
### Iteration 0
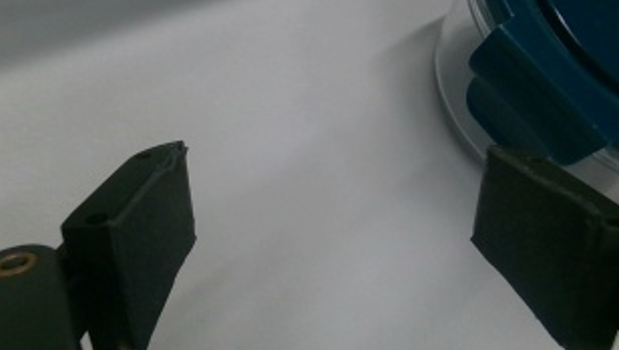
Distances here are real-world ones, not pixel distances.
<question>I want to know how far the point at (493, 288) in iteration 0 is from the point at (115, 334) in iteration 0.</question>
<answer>6.0 inches</answer>

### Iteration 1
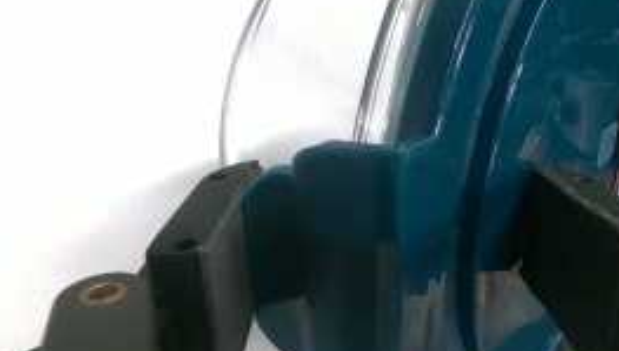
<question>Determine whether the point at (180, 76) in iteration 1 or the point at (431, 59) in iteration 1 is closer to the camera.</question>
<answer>the point at (431, 59) in iteration 1</answer>
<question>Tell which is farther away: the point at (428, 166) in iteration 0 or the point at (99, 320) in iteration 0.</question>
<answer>the point at (428, 166) in iteration 0</answer>
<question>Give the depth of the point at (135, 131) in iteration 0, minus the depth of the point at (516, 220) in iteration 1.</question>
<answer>2.4 inches</answer>
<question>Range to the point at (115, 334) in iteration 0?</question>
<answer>3.0 inches</answer>
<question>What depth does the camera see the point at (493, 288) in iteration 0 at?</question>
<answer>7.0 inches</answer>
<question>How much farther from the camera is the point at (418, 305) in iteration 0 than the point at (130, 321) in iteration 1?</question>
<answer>3.9 inches</answer>
